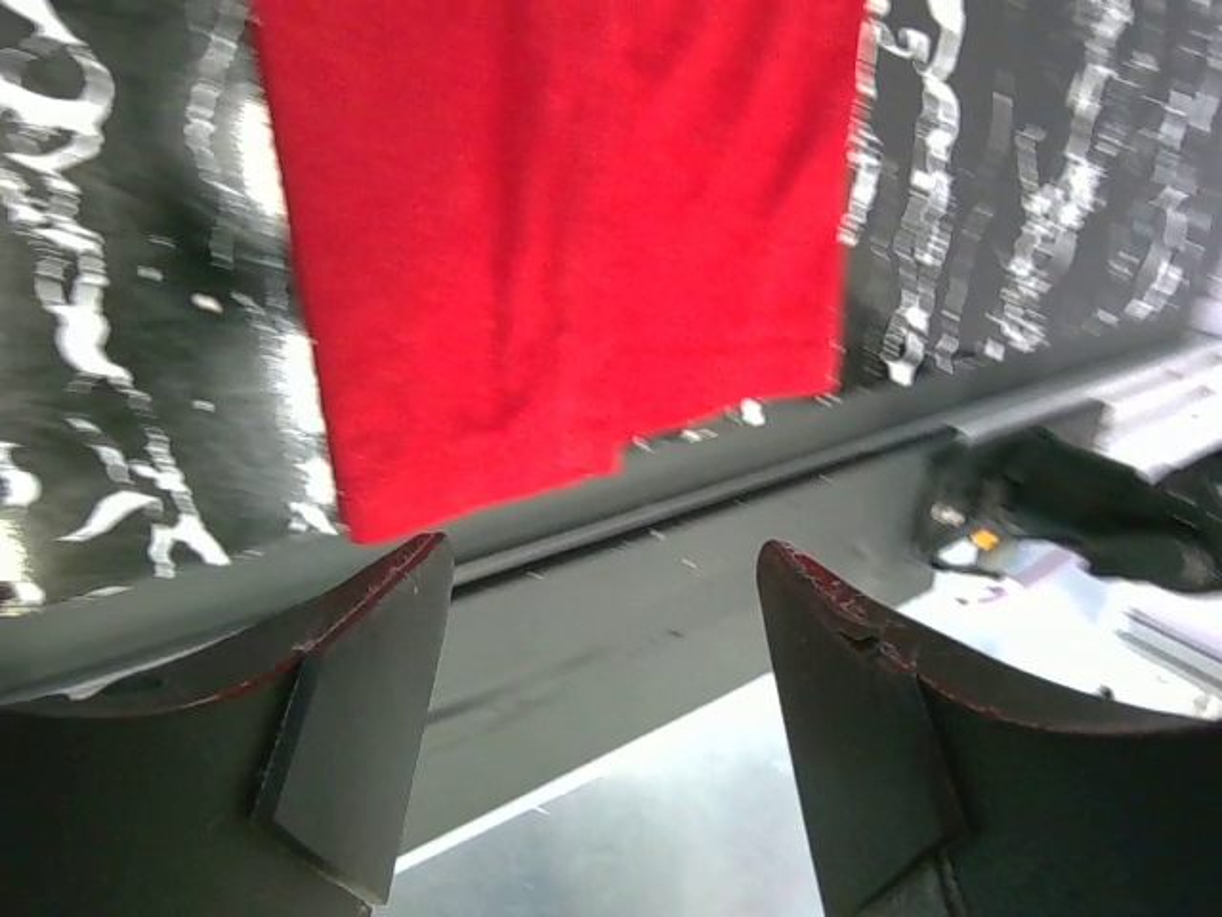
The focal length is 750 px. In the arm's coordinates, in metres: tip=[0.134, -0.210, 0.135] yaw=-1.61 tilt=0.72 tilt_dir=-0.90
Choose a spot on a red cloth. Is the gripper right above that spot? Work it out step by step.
Red cloth: pixel (566, 209)
Where the gripper would land: (403, 397)
Gap right in the image ≈ 0.060 m
Gap up in the image ≈ 0.056 m
Image right, in the arm's axes = (cos(yaw), sin(yaw)) = (cos(-1.61), sin(-1.61)) = (-0.039, -0.999)
Image up, in the arm's axes = (-sin(yaw), cos(yaw)) = (0.999, -0.039)
Move = gap right × image right + gap up × image up = 0.060 × (-0.039, -0.999) + 0.056 × (0.999, -0.039) = (0.054, -0.062) m
New position = tip + move = (0.134, -0.210) + (0.054, -0.062) = (0.188, -0.272) m
Distance to move = √(0.054² + (-0.062)²) = 0.082 m
Lined up (within 0.02 m)? 0.082 ≥ 0.02, so no
